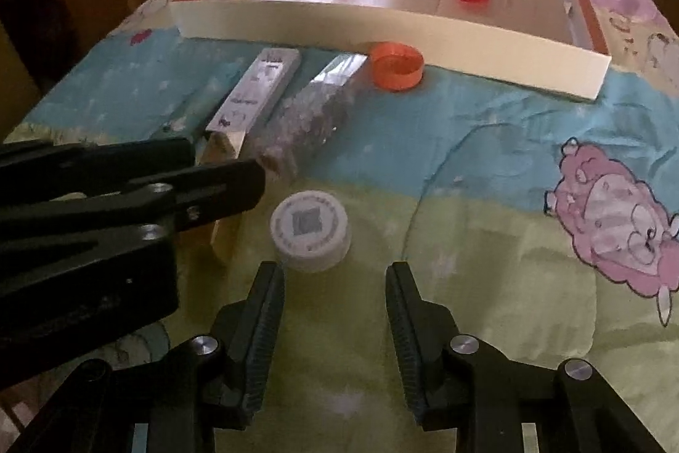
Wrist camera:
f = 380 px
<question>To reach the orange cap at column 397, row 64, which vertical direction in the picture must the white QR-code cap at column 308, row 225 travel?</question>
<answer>Up</answer>
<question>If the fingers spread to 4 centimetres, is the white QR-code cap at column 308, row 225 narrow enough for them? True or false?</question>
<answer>True</answer>
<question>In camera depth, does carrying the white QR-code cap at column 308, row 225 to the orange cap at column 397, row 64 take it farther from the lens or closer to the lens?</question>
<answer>Farther</answer>
